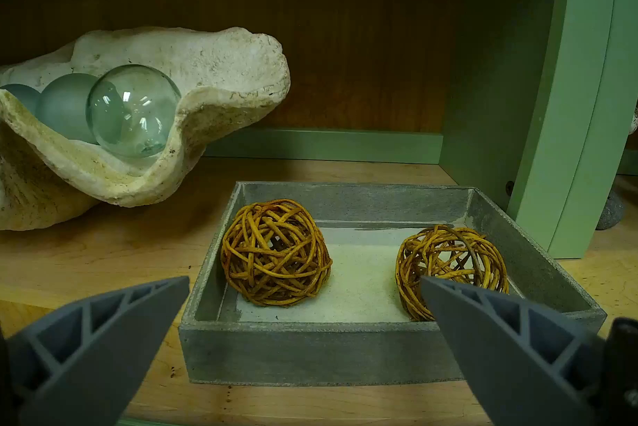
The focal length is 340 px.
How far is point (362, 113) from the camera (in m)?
0.57
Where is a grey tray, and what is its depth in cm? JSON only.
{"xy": [352, 335], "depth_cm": 18.6}
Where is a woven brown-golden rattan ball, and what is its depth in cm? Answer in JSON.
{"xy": [275, 256], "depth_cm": 23.2}
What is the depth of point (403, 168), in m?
0.56
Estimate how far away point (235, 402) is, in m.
0.20
